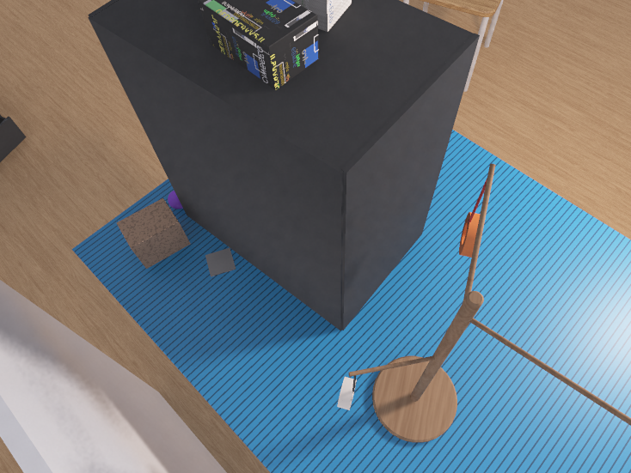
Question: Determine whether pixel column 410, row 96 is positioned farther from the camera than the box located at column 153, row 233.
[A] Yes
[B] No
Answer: B

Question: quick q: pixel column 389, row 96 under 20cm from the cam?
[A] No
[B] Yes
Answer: A

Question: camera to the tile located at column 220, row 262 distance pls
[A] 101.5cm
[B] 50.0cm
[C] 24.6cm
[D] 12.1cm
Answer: A

